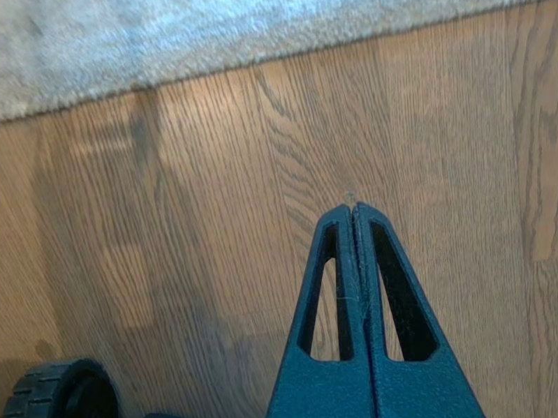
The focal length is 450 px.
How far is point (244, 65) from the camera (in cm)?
44.7
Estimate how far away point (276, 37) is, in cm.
43.3
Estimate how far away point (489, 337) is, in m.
0.528
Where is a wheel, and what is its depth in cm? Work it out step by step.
Pixel: (61, 405)
Edge pixels: (6, 402), (115, 397)
Span in pixels = sqrt((115 - 6)^2 + (402 - 397)^2) = 109 px
Real span ≈ 12.1 cm
Depth = focal length * real span / span in pixels = 450 * 12.1 / 109 = 50.0 cm
